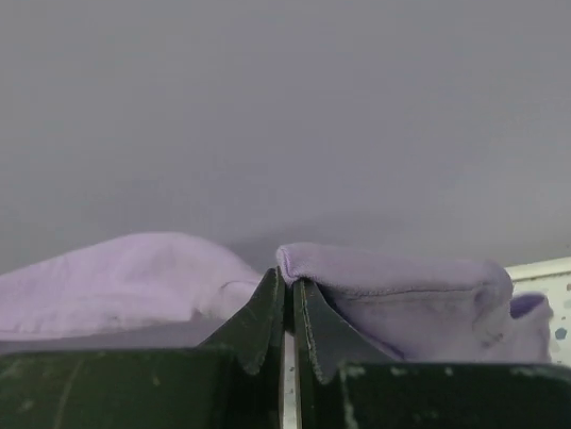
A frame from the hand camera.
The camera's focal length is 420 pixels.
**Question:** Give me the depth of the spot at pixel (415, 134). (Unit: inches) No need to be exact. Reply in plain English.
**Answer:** Roughly 16 inches.

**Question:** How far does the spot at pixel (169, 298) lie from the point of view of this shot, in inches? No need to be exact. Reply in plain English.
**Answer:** 9 inches, roughly.

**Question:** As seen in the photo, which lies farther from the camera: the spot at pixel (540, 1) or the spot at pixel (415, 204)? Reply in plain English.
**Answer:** The spot at pixel (415, 204) is more distant.

